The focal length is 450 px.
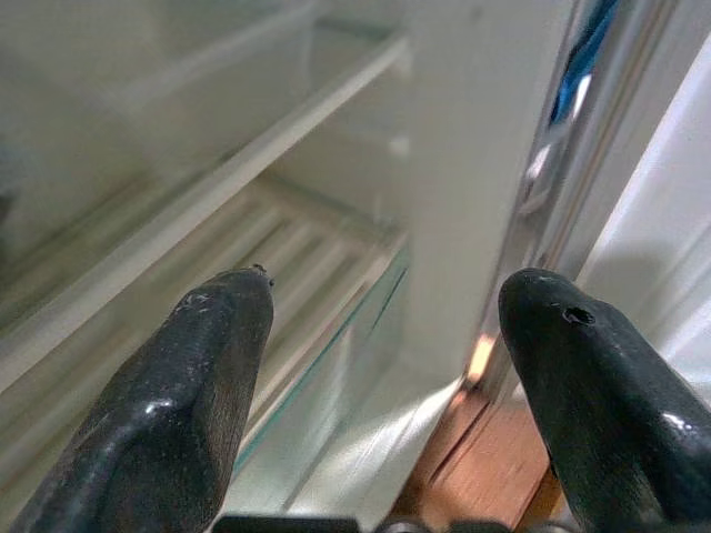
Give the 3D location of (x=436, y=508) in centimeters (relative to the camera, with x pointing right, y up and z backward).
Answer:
(9.5, -28.8, -53.4)

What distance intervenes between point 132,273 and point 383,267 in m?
0.229

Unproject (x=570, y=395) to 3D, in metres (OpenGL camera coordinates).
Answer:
(0.035, -0.021, -0.074)

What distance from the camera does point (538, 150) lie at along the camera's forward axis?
28.1cm

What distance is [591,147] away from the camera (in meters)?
0.260

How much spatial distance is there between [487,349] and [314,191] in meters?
0.260

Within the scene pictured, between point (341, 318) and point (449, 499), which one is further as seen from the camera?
point (449, 499)

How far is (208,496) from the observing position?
0.070m

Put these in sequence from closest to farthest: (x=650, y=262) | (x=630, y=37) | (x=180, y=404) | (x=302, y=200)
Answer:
(x=180, y=404) < (x=630, y=37) < (x=650, y=262) < (x=302, y=200)

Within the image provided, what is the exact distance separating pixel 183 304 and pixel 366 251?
0.981ft

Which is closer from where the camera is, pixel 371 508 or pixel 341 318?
pixel 341 318

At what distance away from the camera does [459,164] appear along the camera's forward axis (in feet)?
1.048

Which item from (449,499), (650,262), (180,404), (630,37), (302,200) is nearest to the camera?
(180,404)

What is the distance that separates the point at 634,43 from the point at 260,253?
278 millimetres

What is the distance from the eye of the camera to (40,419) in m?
0.291

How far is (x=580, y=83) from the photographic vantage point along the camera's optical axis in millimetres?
241

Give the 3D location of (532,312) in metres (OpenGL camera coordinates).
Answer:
(0.035, -0.009, -0.088)

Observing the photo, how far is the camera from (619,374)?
0.064 m

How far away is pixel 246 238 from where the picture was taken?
377 mm

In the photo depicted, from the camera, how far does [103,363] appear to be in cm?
31.2

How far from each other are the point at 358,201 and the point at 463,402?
1.110 ft

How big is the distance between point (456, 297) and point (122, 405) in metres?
0.402

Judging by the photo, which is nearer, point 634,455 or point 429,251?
point 634,455
